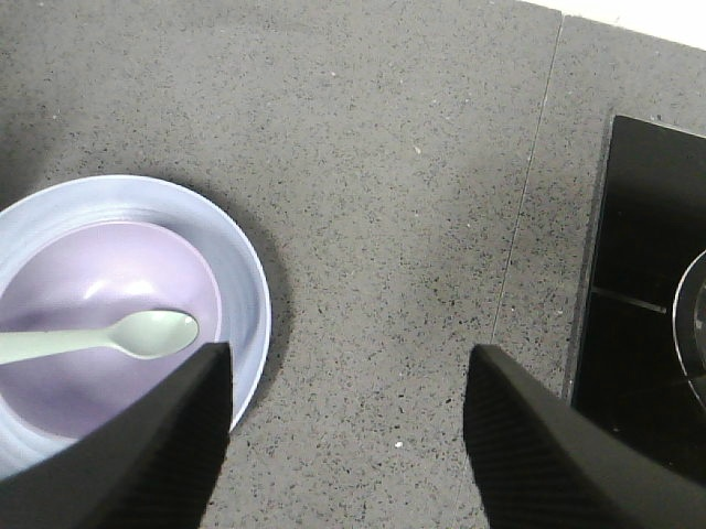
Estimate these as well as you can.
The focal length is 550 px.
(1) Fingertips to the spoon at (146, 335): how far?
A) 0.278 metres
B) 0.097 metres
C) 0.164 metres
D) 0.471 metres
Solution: A
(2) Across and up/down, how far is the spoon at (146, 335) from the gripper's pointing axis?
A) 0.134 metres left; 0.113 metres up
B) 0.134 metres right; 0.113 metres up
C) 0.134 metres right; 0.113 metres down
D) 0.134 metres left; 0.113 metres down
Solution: D
